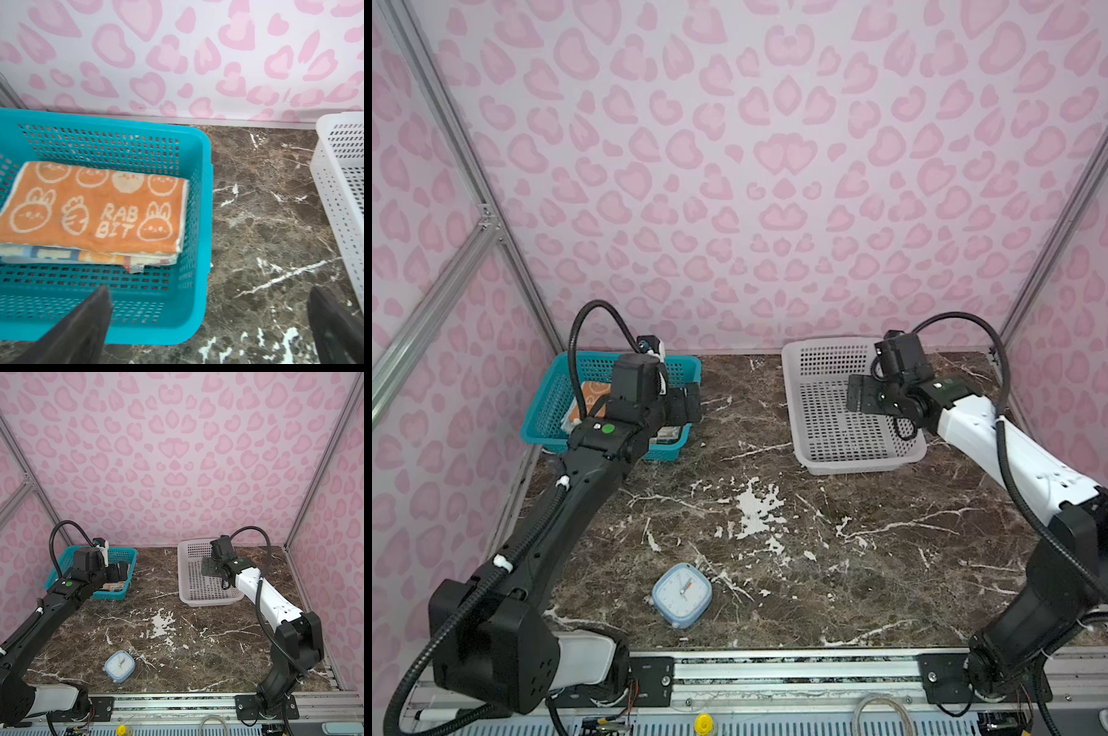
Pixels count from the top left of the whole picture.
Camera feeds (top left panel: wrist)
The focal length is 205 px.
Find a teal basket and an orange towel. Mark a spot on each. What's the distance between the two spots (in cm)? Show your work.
Teal basket: at (112, 121), depth ≈ 31.7 cm
Orange towel: at (93, 208), depth ≈ 30.8 cm
Gap across the image ≈ 12.6 cm
Depth gap = 31.7 − 30.8 = 0.9 cm
Distance = √(gap across the image² + depth gap²) = √(12.6² + 0.9²) = 12.6 cm
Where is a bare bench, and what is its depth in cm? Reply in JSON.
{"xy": [264, 195], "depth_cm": 40.5}
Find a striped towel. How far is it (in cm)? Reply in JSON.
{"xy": [65, 253], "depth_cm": 28.4}
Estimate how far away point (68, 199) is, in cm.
31.0
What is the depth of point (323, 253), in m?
0.36
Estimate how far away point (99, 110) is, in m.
0.47
